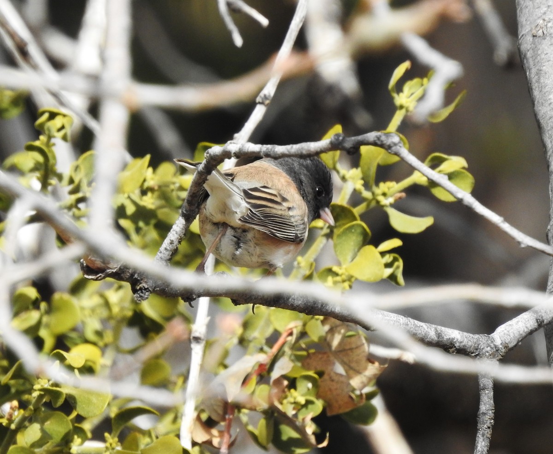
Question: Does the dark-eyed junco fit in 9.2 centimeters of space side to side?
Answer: Yes

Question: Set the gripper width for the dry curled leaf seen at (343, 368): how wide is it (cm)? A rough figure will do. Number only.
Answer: 4

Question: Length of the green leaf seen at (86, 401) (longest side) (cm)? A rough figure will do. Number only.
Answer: 2

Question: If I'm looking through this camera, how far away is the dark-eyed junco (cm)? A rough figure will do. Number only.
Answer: 53

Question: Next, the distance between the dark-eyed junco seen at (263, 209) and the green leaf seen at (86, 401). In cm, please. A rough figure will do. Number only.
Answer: 17

